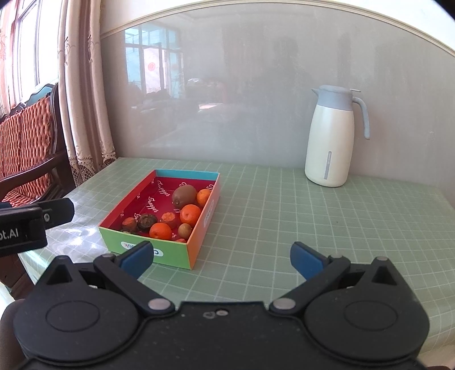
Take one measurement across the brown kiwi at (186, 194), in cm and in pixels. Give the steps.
Real size ≈ 5.4 cm
Endpoints: (172, 201), (196, 190)
Apparent size = √((196 - 172)² + (201 - 190)²) = 26 px
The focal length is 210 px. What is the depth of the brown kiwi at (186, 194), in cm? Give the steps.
Distance = focal length · real size / apparent size = 210 · 5.4 / 26 = 43.6 cm
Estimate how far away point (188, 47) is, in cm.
54.2
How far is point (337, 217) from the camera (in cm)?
40.0
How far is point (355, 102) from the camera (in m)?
0.41
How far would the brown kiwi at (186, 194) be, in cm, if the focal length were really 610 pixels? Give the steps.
Distance = focal length · real size / apparent size = 610 · 5.4 / 26 = 126.7 cm
